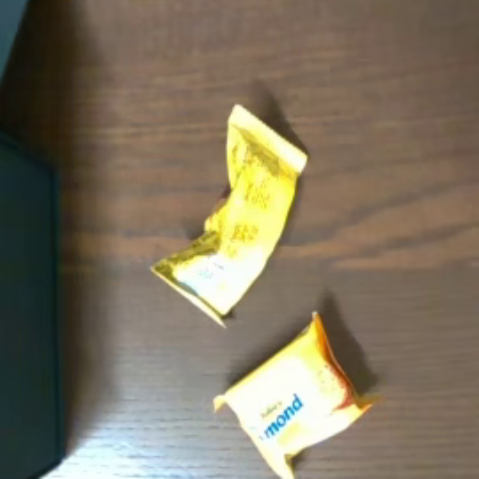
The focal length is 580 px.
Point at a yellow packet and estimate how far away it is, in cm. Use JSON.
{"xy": [215, 266], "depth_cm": 30.4}
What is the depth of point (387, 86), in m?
0.338
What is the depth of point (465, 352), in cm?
32.1
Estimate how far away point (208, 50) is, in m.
0.351
